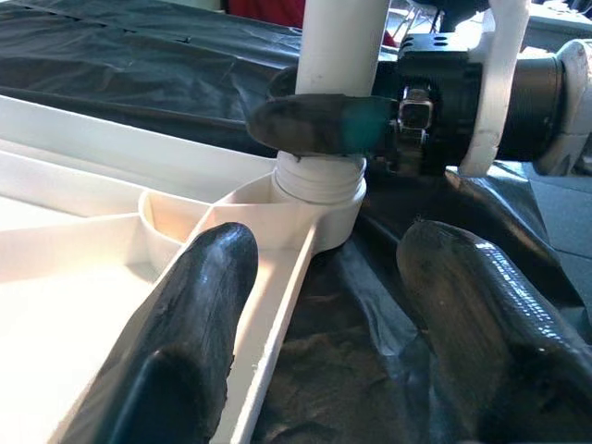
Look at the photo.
Input: In three-dimensional space, how far apart are the spot at (389, 342) and the spot at (509, 371)? Report lengths in inches. Number only.
Output: 4
Input: Please determine how far apart the spot at (326, 211) and the spot at (197, 50) are. Report lengths in inches. Number only.
Output: 12
Input: how far away is the spot at (326, 211) from the camera in this shot
Report lengths in inches. Number only.
Output: 7
Input: I'd like the distance from the camera to the spot at (404, 430). Report lengths in inches. Number only.
Output: 5
Input: For this image, is the camera closer to the spot at (389, 342) or not, when compared with the spot at (509, 371)?
Output: no
Input: Which one's nearer, the spot at (434, 305) or the spot at (561, 132)?
Output: spot at (434, 305)
Input: For this image, determine the depth of the spot at (197, 50). Report lengths in inches. Number only.
Output: 16
